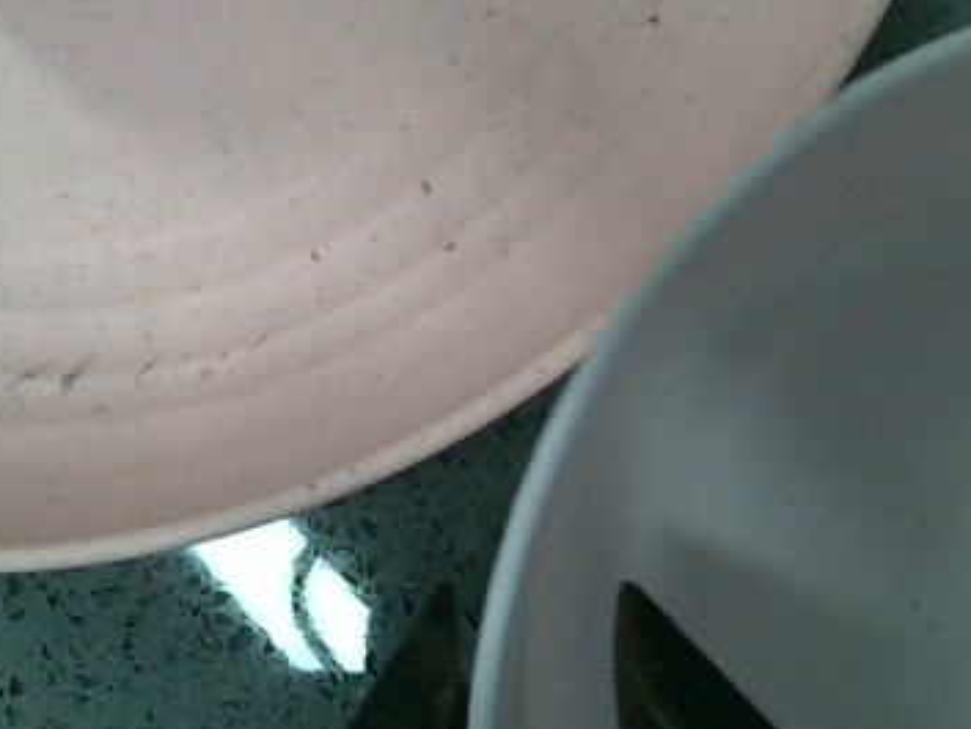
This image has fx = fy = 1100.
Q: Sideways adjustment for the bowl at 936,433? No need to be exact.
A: right 2in
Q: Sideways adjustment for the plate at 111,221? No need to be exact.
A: left 2in
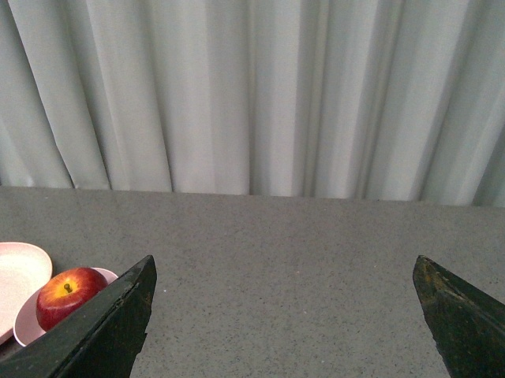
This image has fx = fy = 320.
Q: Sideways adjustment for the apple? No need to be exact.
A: left 8in
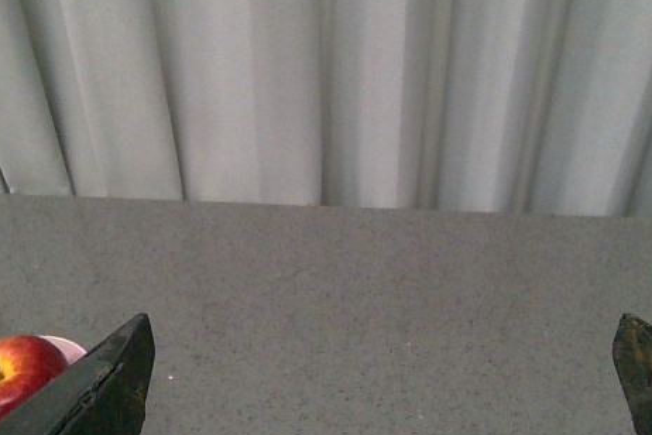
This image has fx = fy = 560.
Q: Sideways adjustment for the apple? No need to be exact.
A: left 8in
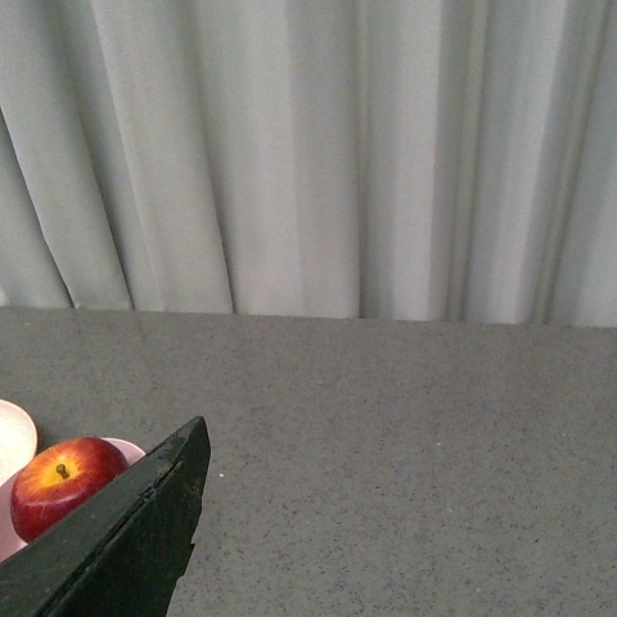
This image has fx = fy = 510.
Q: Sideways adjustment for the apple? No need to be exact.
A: left 8in
